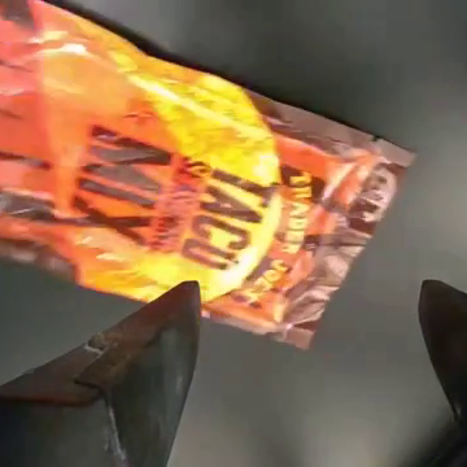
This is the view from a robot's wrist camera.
the orange-red packet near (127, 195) left/right of gripper ... Left.
gripper-frame up/down to the orange-red packet ... 0.02 m up.
fingertip approach offset of the orange-red packet ... 0.03 m.
